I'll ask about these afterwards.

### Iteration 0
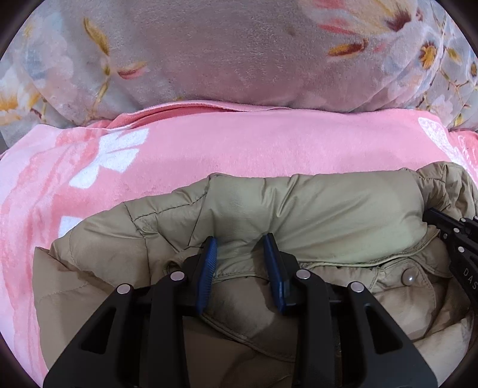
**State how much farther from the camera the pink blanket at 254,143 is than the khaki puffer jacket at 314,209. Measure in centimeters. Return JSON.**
{"value_cm": 7.2}

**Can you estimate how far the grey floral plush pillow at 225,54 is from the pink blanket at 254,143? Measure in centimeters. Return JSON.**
{"value_cm": 10.9}

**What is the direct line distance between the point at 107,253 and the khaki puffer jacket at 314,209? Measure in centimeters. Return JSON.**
{"value_cm": 13.8}


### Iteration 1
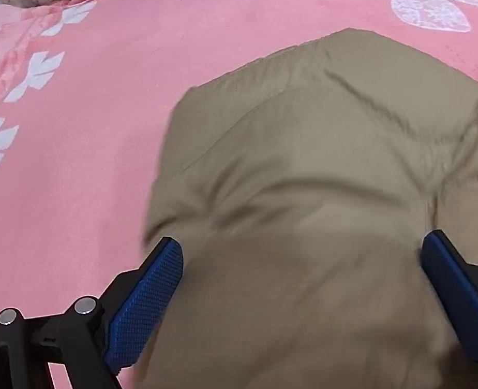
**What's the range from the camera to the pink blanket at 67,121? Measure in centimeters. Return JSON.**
{"value_cm": 31.8}

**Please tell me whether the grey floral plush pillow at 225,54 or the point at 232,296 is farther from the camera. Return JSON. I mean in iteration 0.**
{"value": "grey floral plush pillow at 225,54"}

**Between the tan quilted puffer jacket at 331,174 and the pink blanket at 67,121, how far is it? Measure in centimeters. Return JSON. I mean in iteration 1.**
{"value_cm": 31.6}

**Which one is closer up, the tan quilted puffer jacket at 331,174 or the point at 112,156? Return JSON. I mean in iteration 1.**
{"value": "tan quilted puffer jacket at 331,174"}

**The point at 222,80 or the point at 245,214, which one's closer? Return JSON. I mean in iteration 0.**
{"value": "point at 245,214"}

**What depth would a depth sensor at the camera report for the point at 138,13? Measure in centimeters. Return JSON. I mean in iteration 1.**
{"value_cm": 41.2}

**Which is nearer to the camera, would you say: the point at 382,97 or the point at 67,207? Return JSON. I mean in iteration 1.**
{"value": "point at 382,97"}

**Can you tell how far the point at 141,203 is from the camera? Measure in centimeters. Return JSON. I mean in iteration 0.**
{"value_cm": 11.7}

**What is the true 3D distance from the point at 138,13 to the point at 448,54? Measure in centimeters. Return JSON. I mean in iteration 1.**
{"value_cm": 43.1}

